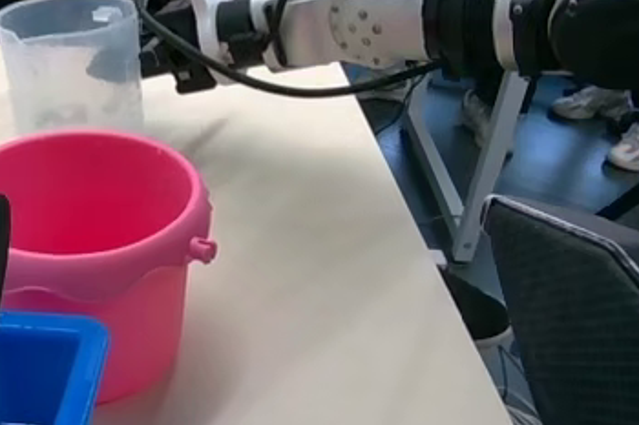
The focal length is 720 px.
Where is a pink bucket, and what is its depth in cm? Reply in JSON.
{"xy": [104, 267], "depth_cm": 28.0}
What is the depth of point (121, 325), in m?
0.299
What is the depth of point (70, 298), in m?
0.282
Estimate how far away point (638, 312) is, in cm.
6.9
